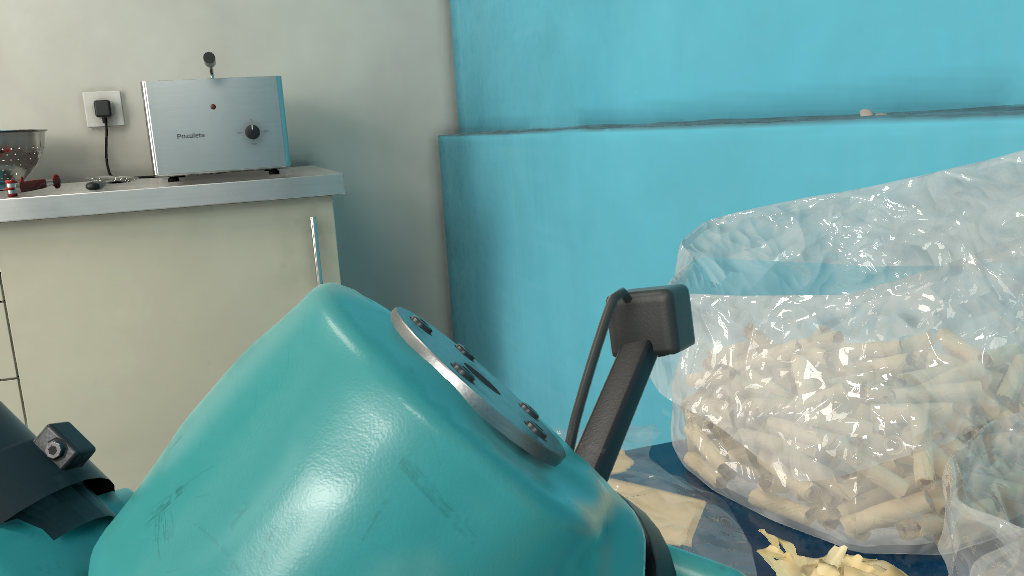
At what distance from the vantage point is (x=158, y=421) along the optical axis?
1.630 meters

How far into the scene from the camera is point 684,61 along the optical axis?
45.13 inches

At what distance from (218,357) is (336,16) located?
0.991 meters

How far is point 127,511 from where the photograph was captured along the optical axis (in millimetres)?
169

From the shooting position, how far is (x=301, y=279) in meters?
1.672

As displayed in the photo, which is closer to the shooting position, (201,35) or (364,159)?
(201,35)

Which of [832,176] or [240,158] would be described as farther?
[240,158]

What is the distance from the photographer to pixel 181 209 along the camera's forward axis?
1581mm

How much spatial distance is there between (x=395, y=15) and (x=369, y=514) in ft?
7.277

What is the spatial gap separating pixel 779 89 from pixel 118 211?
1.159m

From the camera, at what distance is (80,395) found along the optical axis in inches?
62.13

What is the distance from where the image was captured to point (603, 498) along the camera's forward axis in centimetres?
19.6

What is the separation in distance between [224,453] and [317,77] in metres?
2.144

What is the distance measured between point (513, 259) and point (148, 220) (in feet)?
2.356

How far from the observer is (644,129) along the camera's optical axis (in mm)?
1153

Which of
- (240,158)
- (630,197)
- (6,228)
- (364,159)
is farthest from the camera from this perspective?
(364,159)

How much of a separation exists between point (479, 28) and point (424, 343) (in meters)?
1.960

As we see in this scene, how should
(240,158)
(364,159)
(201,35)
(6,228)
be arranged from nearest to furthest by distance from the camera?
1. (6,228)
2. (240,158)
3. (201,35)
4. (364,159)

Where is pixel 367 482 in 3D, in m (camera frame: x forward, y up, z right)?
(0.145, -0.034, -0.025)

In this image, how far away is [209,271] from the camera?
1615 millimetres

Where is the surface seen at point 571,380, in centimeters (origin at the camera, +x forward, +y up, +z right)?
(153.5, -16.9, 10.9)

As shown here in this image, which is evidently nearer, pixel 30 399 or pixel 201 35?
pixel 30 399

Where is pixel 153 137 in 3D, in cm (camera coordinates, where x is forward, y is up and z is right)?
(166.5, 29.9, -71.2)
